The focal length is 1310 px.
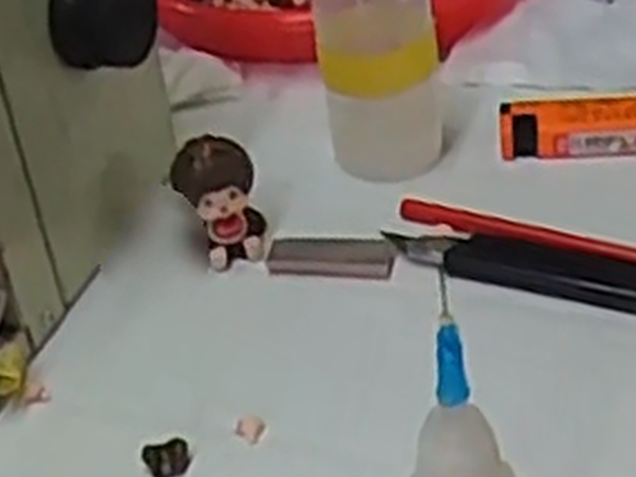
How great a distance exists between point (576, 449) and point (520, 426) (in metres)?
0.016

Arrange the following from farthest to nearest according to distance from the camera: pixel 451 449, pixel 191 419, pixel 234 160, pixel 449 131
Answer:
pixel 449 131, pixel 234 160, pixel 191 419, pixel 451 449

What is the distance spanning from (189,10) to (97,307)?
142mm

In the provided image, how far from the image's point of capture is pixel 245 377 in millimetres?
369

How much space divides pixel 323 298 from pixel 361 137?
0.074 meters

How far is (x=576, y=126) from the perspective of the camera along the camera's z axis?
0.433m

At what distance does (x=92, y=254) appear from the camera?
409 millimetres

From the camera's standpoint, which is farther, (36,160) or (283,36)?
(283,36)

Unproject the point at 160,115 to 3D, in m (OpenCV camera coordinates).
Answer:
(-0.052, -0.041, 0.438)

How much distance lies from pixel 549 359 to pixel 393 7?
12.0 centimetres

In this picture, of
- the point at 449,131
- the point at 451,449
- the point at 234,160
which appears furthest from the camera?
the point at 449,131

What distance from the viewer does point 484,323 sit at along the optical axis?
1.222 ft

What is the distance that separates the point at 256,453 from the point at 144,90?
5.49 inches

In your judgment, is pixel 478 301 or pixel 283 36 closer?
pixel 478 301

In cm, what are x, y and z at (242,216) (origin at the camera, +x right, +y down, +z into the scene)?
(-2.3, -0.7, 40.8)

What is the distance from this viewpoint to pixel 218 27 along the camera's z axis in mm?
498

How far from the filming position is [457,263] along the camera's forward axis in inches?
15.41

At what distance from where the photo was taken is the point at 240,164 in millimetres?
399

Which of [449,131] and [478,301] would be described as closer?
[478,301]

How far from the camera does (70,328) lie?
15.59 inches

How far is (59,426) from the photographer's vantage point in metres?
0.366

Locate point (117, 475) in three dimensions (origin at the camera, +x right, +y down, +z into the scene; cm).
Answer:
(-5.1, 6.1, 34.5)

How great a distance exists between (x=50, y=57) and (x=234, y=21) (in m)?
0.130
